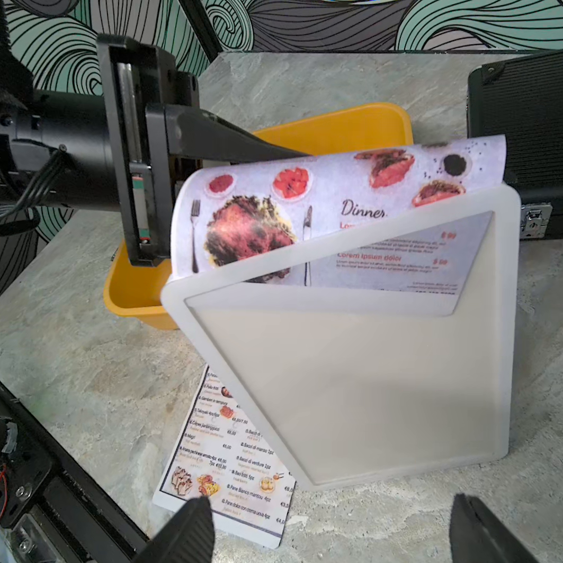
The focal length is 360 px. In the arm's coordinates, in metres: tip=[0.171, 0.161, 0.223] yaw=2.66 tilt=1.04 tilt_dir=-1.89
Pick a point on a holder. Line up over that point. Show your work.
Holder: at (355, 384)
Where the gripper would land: (396, 540)
Error right in the picture ~ -0.006 m
Error up in the picture ~ 0.072 m
Picture right, in the arm's axes = (cos(yaw), sin(yaw)) = (cos(2.66), sin(2.66)) = (-0.886, 0.463)
Picture up, in the arm's axes = (-sin(yaw), cos(yaw)) = (-0.463, -0.886)
Move = error right * picture right + error up * picture up = -0.006 * (-0.886, 0.463) + 0.072 * (-0.463, -0.886) = (-0.028, -0.067) m
Goal = tip + move = (0.171, 0.161) + (-0.028, -0.067) = (0.143, 0.094) m
Length of the move = sqrt((-0.028)**2 + (-0.067)**2) = 0.073 m
Already lined up (within 0.02 m)? 0.073 >= 0.02, so no
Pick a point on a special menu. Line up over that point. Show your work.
Special menu: at (329, 193)
Where the gripper would land: (396, 540)
Error right in the picture ~ 0.002 m
Error up in the picture ~ 0.114 m
Picture right, in the arm's axes = (cos(yaw), sin(yaw)) = (cos(2.66), sin(2.66)) = (-0.886, 0.463)
Picture up, in the arm's axes = (-sin(yaw), cos(yaw)) = (-0.463, -0.886)
Move = error right * picture right + error up * picture up = 0.002 * (-0.886, 0.463) + 0.114 * (-0.463, -0.886) = (-0.055, -0.100) m
Goal = tip + move = (0.171, 0.161) + (-0.055, -0.100) = (0.116, 0.061) m
Length of the move = sqrt((-0.055)**2 + (-0.100)**2) = 0.114 m
Already lined up (within 0.02 m)? 0.114 >= 0.02, so no
